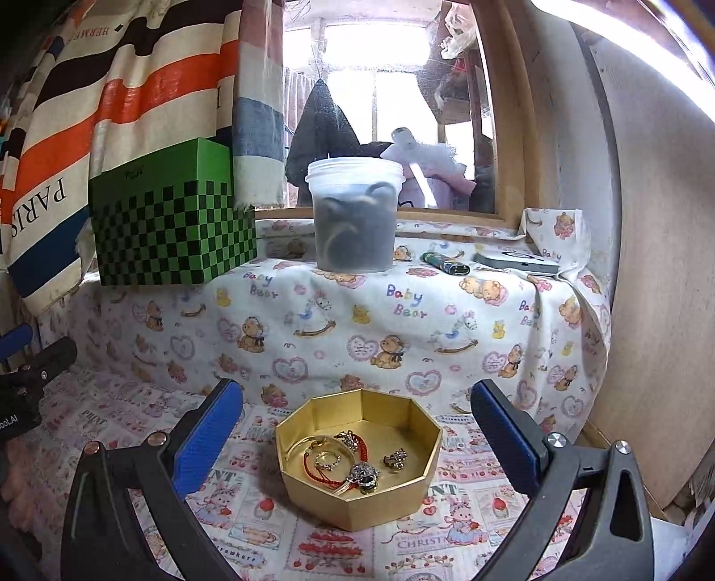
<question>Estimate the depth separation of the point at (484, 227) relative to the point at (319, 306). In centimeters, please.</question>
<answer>Around 10 cm, I think.</answer>
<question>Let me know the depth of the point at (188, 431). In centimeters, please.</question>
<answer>7 cm from the camera.</answer>
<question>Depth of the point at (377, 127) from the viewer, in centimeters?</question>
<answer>Close to 41 cm.</answer>
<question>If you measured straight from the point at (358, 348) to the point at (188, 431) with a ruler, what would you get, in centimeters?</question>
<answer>Around 19 cm, point to point.</answer>
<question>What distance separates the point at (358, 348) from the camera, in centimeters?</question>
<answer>That's 25 cm.</answer>
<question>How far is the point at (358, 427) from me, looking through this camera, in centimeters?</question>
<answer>24 cm or so.</answer>
